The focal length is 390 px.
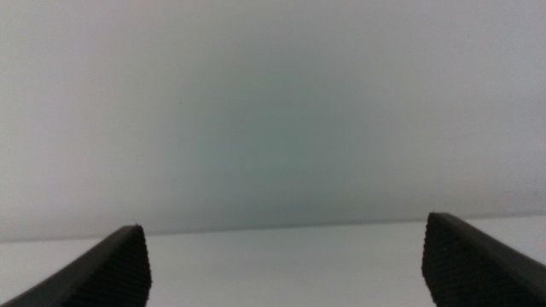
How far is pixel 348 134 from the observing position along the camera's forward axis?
0.64 m

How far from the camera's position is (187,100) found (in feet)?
2.02

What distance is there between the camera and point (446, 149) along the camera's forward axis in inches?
25.66

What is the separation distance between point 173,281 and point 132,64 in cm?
32.9

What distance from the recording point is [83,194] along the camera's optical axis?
26.28 inches

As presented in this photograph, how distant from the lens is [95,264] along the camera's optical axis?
0.294ft

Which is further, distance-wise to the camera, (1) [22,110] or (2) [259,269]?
(1) [22,110]

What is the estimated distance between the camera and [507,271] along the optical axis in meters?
0.08

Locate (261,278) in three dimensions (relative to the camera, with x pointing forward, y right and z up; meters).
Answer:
(0.492, -0.015, -0.160)

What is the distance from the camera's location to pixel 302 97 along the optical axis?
618mm

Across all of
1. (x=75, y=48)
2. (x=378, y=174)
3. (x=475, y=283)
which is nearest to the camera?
(x=475, y=283)

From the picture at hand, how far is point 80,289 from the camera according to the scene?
0.08m

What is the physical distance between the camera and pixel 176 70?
59.9 cm

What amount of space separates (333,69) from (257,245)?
0.959 feet

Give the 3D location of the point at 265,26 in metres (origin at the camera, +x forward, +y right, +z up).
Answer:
(0.579, -0.011, 0.190)

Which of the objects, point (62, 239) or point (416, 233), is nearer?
point (416, 233)

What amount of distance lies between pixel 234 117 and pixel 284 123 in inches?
3.25

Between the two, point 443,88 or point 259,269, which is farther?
point 443,88

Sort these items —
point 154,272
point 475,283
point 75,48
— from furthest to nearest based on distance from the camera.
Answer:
point 75,48 → point 154,272 → point 475,283

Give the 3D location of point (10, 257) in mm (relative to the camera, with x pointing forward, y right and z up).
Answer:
(557, -378, -151)

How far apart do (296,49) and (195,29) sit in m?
0.15

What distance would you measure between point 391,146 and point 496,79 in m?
0.19

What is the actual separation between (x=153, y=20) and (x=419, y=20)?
39.5cm
